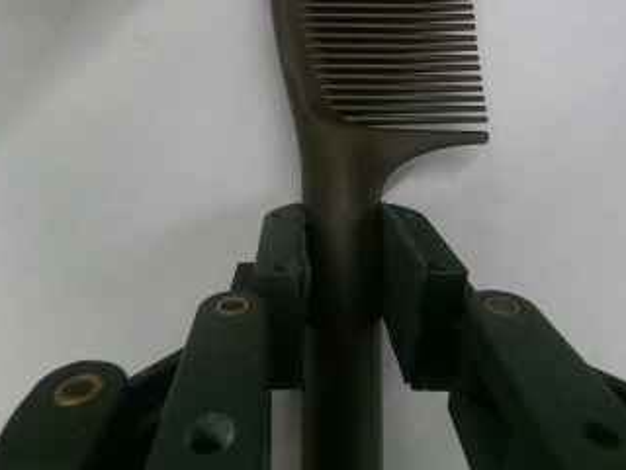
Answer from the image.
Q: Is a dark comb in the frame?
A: yes
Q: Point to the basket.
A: not found
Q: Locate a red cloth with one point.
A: not in view
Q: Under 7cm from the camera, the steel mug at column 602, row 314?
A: not in this picture
